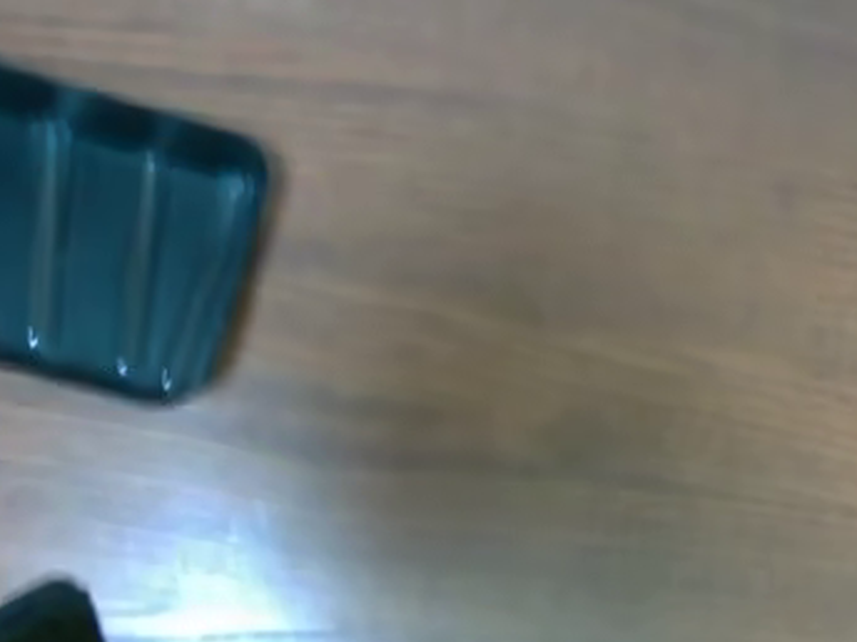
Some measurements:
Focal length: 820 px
What lateral offset separates the black tray near [16, 222] from the gripper's fingertips?

Left by 0.233 meters

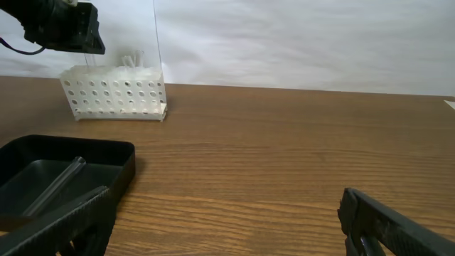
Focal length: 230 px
What lateral offset separates the black tray near [37, 156] from the gripper's fingertips?

Left by 0.296 meters

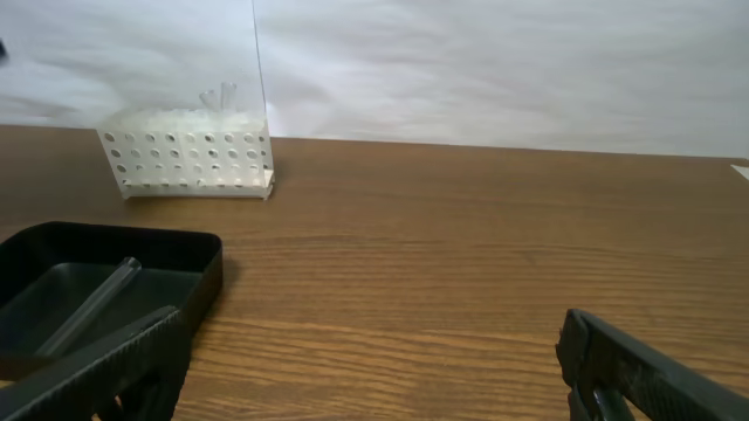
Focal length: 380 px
What lateral offset separates the black tray near [61, 256] from the gripper's fingertips?

Left by 0.296 meters

